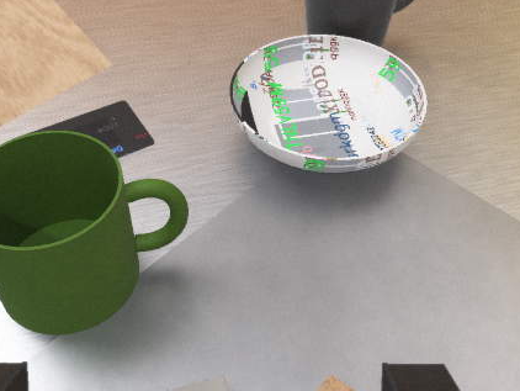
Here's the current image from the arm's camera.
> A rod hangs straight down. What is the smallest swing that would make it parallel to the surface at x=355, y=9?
3°.
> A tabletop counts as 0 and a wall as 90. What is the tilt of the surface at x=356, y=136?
0°.
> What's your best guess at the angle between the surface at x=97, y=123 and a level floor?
0°.
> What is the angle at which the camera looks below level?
48°.
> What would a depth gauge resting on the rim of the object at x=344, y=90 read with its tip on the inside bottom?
3 centimetres.
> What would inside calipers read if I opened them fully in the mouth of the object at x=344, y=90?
13 centimetres.
